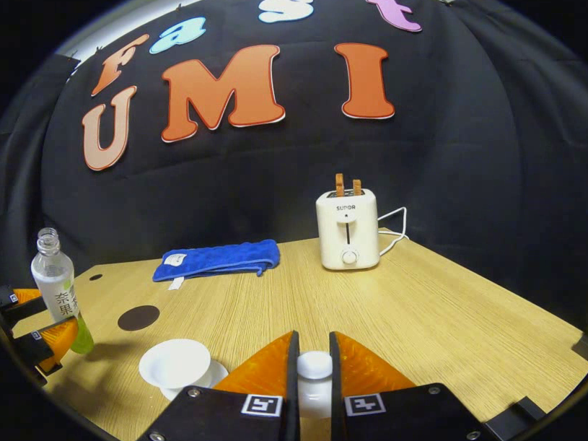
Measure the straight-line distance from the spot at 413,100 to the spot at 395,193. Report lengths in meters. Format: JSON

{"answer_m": 0.36}

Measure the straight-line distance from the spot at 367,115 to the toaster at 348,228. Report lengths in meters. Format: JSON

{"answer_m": 0.41}

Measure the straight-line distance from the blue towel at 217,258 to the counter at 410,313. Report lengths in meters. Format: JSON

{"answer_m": 0.48}

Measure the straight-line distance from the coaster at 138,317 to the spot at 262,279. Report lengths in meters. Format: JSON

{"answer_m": 0.29}

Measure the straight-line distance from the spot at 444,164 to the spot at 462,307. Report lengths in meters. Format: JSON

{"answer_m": 0.54}

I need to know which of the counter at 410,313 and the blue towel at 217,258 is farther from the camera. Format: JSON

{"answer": "blue towel"}

